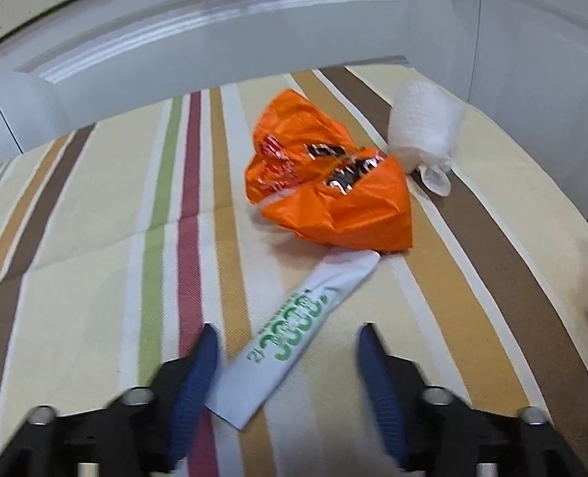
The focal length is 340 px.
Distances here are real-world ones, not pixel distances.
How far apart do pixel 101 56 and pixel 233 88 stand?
22.5cm

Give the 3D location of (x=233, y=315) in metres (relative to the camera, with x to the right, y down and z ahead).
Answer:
(-0.027, 0.034, 0.144)

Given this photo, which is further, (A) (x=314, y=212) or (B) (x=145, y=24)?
(B) (x=145, y=24)

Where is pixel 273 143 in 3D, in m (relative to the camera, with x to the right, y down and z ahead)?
(-0.010, -0.045, 0.156)

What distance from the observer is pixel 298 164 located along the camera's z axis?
0.490 ft

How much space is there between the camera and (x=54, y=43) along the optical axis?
31.2 centimetres

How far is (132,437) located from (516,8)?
682 millimetres

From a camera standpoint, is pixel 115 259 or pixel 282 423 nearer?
pixel 282 423

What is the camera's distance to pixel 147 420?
0.070m

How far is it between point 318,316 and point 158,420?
7.5 centimetres

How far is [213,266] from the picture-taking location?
0.539 ft

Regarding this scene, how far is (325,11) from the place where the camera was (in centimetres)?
44.4

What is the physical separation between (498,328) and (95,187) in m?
0.277

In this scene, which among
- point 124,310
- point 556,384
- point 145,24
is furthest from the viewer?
point 145,24

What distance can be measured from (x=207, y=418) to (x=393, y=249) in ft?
0.358

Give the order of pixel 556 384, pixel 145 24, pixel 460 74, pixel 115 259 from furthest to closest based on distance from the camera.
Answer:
1. pixel 460 74
2. pixel 145 24
3. pixel 115 259
4. pixel 556 384

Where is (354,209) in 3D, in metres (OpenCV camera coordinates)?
(0.025, -0.012, 0.138)

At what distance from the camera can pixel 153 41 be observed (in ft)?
1.250

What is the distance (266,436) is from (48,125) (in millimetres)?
514

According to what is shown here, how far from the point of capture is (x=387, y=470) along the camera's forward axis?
0.308 ft

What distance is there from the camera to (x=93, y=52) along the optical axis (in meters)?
0.352

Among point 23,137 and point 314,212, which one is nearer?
point 314,212

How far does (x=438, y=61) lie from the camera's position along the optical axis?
0.590 metres
